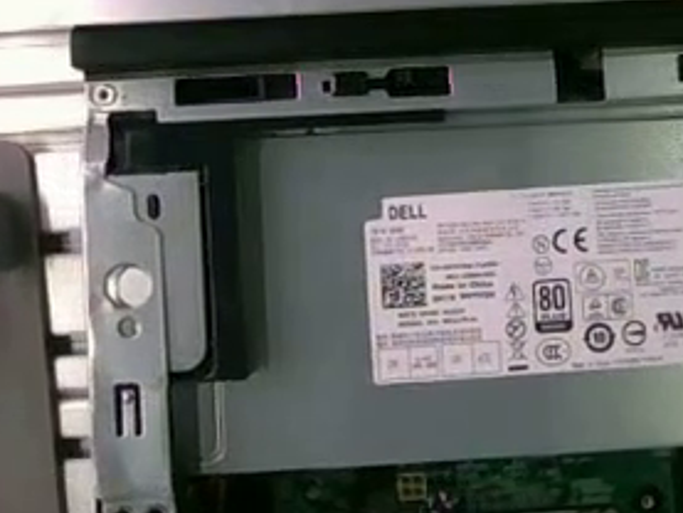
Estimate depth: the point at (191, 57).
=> 20.9 cm
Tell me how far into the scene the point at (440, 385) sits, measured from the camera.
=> 22.6 cm
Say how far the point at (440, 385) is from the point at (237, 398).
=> 4.6 cm
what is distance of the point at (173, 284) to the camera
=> 21.2 cm
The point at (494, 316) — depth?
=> 22.5 cm
